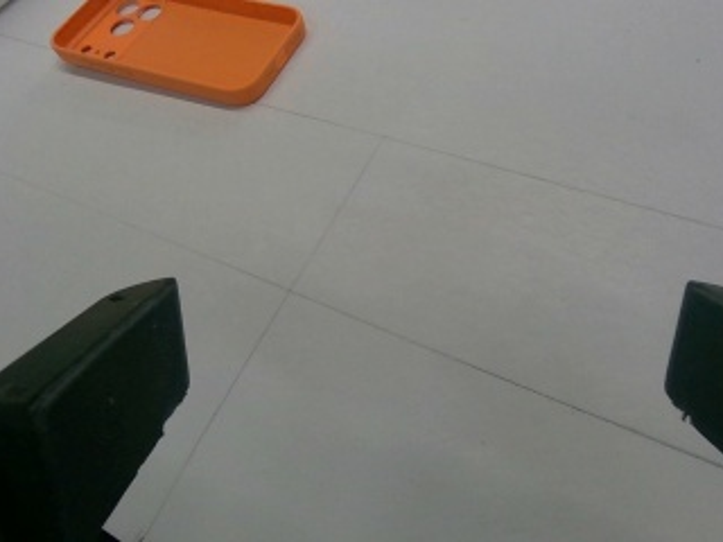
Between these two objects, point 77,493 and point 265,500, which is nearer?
point 77,493

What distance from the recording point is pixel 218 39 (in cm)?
30.6

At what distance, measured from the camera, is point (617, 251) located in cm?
19.6

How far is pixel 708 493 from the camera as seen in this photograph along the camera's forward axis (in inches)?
6.00

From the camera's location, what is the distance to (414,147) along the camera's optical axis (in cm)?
24.0

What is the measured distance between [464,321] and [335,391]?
5.7 cm

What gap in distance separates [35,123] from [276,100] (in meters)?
0.150

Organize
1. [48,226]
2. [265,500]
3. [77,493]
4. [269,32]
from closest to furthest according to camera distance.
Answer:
[77,493] < [265,500] < [48,226] < [269,32]

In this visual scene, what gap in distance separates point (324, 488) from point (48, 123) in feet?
0.878

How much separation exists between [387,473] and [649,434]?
0.091m

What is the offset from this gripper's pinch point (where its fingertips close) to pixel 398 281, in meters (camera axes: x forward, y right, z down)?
(0.095, 0.003, -0.002)

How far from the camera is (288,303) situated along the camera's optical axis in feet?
0.694

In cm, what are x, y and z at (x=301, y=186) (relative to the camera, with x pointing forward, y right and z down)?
(24.1, -2.9, -4.1)

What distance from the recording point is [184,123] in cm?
27.7

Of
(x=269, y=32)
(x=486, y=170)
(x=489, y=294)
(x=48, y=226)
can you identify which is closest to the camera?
(x=489, y=294)

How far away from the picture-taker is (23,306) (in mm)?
235

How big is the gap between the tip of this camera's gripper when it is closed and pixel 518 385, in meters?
0.088

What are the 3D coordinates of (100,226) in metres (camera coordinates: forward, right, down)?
(0.250, -0.131, -0.022)

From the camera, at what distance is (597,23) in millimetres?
261

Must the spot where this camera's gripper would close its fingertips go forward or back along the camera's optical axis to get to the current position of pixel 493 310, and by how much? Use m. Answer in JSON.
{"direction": "forward", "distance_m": 0.082}

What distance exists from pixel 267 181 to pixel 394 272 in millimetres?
83

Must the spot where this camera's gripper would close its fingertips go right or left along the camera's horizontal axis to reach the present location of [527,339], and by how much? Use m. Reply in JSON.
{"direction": "right", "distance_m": 0.051}

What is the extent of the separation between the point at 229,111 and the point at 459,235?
151 mm

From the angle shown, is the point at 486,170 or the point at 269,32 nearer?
the point at 486,170

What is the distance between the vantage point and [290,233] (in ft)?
0.751

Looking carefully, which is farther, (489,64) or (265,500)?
(489,64)

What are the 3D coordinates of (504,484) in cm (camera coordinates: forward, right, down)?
(16.4, 4.9, 7.2)
